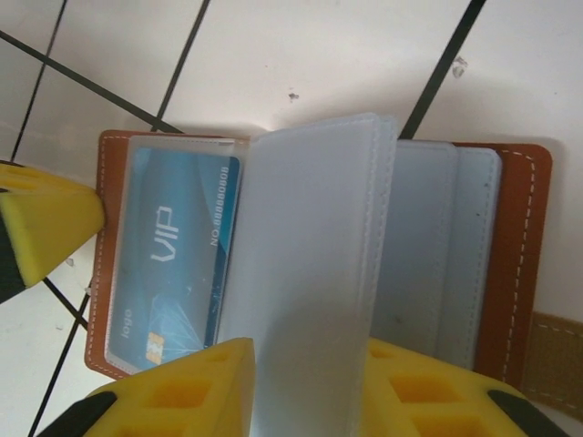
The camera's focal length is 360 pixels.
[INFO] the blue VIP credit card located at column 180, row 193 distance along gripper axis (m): 0.051
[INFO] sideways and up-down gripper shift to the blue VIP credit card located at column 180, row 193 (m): left: 0.041 and up: 0.024
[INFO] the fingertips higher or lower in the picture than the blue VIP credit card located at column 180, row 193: lower
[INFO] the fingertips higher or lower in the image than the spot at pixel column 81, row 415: higher
